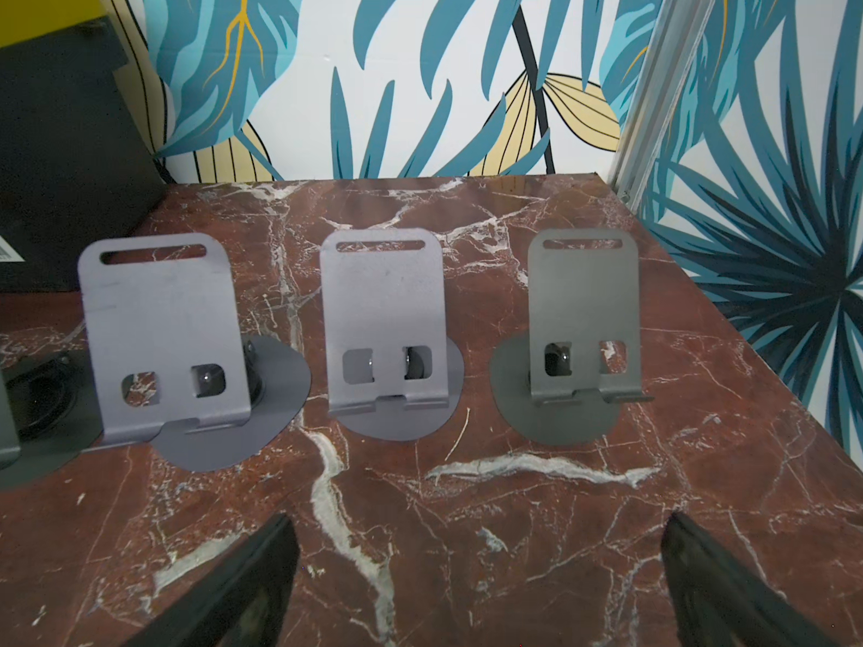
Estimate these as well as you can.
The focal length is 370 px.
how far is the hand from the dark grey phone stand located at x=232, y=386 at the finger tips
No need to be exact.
About 0.14 metres.

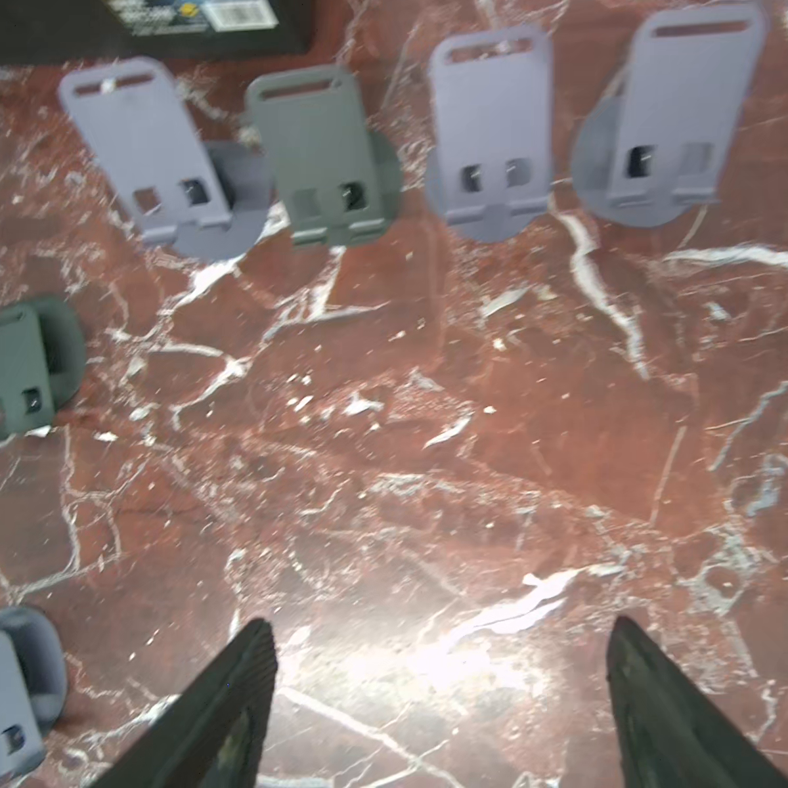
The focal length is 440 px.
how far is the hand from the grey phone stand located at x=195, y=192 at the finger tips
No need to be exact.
About 0.28 metres.

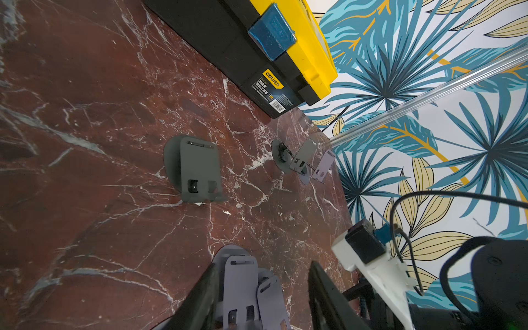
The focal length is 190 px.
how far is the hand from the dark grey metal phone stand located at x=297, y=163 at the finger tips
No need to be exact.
About 0.35 metres.

